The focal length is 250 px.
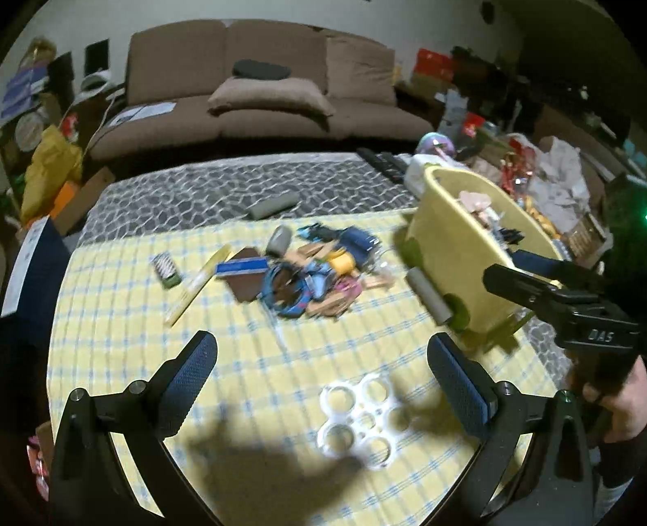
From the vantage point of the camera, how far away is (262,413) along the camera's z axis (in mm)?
219

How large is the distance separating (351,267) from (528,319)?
298 millimetres

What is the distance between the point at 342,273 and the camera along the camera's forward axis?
0.332 metres

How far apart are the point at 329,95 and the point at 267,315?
1.542 meters

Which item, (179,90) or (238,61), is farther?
(179,90)

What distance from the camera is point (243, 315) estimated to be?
0.292m

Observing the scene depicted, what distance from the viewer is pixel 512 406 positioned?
5.4 cm

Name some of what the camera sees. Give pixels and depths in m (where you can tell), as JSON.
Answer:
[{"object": "brown sofa", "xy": [269, 124], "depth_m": 0.911}, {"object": "yellow checked cloth", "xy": [119, 324], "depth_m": 0.239}, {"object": "white plastic ring holder", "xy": [361, 418]}, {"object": "striped green box", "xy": [165, 269], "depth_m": 0.291}, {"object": "yellow ruler", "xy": [198, 285], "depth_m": 0.297}, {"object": "grey roll", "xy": [430, 294], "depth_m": 0.344}]

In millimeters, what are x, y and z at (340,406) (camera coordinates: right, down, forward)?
(18, 152, 236)

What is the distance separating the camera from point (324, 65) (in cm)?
127.0

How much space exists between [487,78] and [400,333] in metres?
2.634

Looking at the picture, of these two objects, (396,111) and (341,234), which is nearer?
(341,234)

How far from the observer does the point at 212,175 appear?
0.492 meters

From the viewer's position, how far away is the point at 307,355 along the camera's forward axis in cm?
27.6

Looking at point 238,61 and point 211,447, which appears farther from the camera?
point 238,61

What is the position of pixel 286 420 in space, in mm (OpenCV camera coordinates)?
(-37, 159, 218)

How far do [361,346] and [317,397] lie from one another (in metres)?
0.086

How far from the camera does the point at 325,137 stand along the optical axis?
1048mm
